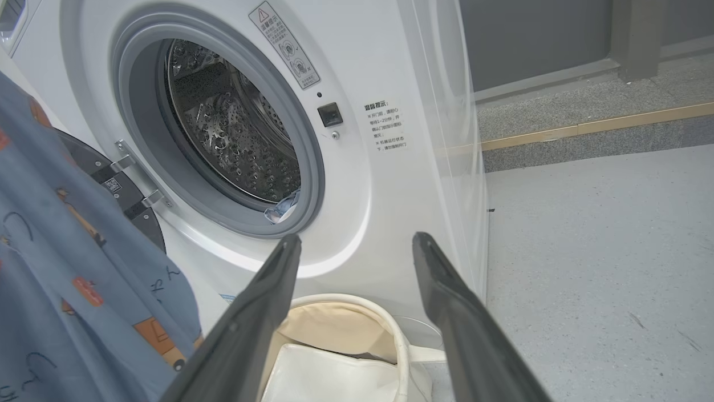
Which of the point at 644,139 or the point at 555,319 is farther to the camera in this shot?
the point at 644,139

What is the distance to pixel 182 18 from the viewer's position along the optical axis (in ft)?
0.92

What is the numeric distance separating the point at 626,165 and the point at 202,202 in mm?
1025

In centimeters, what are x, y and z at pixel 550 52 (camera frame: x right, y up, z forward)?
(67.3, 51.6, 95.4)

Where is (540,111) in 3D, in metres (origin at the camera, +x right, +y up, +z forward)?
(0.587, 0.287, 0.890)

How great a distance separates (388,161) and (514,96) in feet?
3.17

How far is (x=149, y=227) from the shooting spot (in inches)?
18.96

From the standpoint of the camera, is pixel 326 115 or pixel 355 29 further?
pixel 326 115

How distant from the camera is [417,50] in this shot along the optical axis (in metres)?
0.23

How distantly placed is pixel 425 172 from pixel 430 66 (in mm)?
100

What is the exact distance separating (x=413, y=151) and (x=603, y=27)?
1.11 metres

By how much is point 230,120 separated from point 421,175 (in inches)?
23.01

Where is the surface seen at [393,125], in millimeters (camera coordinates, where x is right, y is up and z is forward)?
(32, 68, 255)

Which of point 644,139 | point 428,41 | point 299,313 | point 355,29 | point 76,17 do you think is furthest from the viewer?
point 644,139

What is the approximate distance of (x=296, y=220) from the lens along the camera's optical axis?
42.0cm

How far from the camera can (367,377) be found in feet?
1.51

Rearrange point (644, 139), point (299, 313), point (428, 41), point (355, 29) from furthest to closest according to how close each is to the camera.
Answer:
point (644, 139)
point (299, 313)
point (428, 41)
point (355, 29)

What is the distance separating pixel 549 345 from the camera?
46.4 cm

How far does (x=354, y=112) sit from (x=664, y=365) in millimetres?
564

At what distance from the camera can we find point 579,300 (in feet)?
1.65

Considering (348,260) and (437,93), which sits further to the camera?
(348,260)

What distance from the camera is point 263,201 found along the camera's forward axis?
1.708 feet

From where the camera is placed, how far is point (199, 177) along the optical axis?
50.4cm
